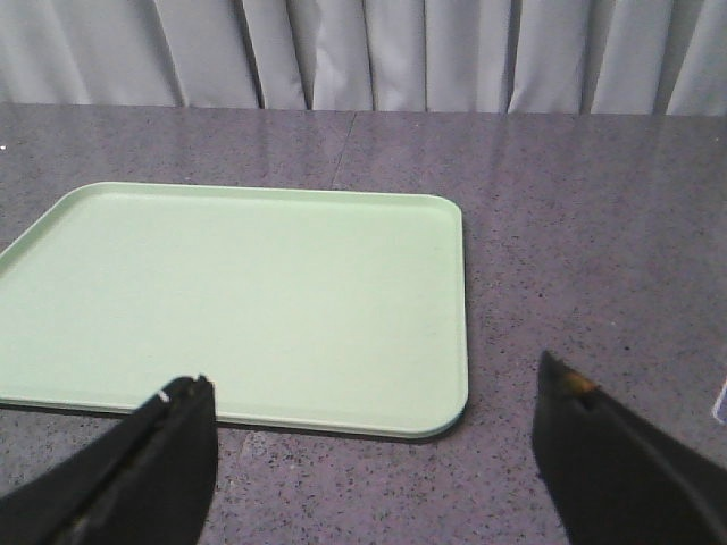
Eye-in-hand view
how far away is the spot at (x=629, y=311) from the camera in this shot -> 404 mm
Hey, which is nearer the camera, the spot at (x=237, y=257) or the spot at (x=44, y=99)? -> The spot at (x=237, y=257)
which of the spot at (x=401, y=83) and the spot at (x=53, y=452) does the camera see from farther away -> The spot at (x=401, y=83)
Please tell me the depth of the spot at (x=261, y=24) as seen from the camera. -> 690 mm
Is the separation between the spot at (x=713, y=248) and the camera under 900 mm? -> Yes
